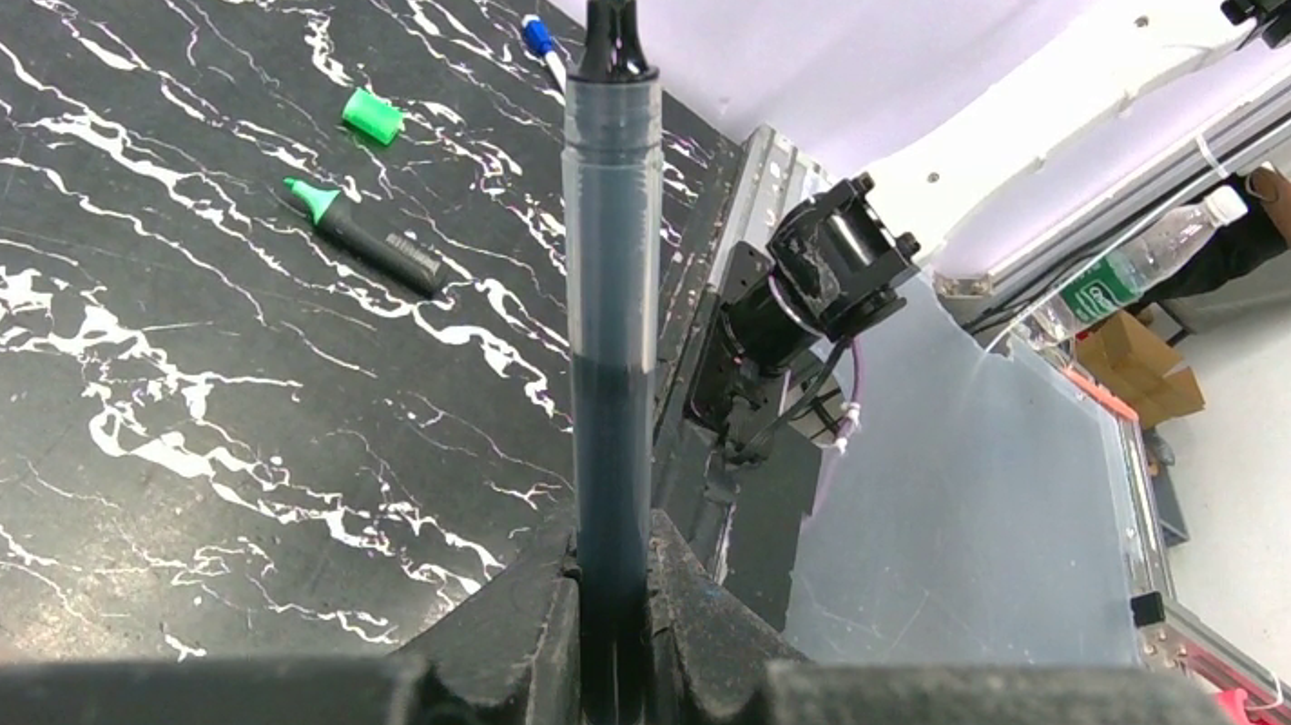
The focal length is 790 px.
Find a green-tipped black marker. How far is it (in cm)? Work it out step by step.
Location: (368, 238)
Edge pixels: (285, 183), (437, 285)
Span in the image = √((437 - 285)² + (285 - 183)²) = 183 px
Actual span ≈ 9.7 cm
Depth = focal length × actual span / span in the image = 790 × 9.7 / 183 = 41.9 cm
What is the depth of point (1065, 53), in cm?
42.2
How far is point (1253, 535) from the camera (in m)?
2.212
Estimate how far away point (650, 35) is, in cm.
72.2
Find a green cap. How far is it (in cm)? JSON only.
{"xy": [374, 116], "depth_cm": 48.4}
